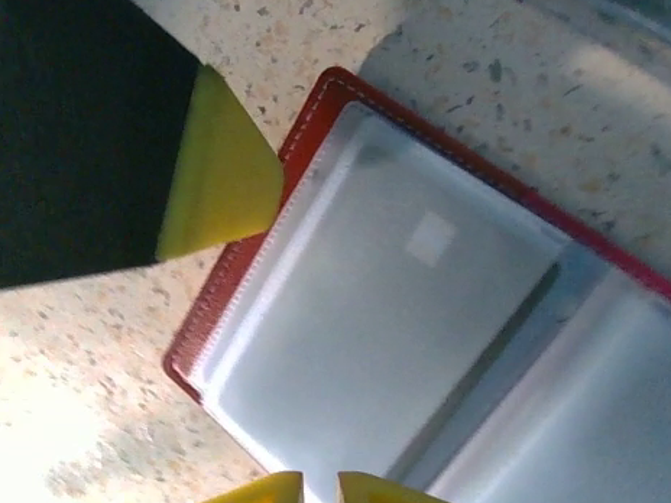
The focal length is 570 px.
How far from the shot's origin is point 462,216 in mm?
129

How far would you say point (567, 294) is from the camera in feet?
0.40

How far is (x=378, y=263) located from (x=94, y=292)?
0.362 feet

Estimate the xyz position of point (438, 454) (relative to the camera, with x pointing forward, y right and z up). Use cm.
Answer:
(13.4, 2.5, -4.9)

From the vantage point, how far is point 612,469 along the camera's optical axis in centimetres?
11.8

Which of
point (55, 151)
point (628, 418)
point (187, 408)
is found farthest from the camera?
point (187, 408)

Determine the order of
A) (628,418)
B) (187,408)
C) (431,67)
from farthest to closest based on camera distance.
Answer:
1. (187,408)
2. (431,67)
3. (628,418)

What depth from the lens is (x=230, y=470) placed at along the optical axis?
0.17 m

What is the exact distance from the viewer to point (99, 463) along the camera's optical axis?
198mm

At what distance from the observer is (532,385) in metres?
0.12

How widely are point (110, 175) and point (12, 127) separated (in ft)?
0.05

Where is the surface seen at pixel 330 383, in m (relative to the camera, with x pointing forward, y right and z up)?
(0.145, -0.001, -0.034)

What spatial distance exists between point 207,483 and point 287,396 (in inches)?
2.08

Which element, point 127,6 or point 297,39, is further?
point 297,39

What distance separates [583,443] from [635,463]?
10mm

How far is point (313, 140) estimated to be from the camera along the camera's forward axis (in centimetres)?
14.7

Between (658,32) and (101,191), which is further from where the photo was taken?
(658,32)

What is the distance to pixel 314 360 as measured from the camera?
14.7 centimetres

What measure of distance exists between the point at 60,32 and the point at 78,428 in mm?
161

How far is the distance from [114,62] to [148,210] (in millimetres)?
24

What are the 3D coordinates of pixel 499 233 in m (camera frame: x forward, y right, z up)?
(0.126, 0.036, 0.004)

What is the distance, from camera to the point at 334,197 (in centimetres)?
14.2

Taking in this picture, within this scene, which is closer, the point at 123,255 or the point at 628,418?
the point at 123,255
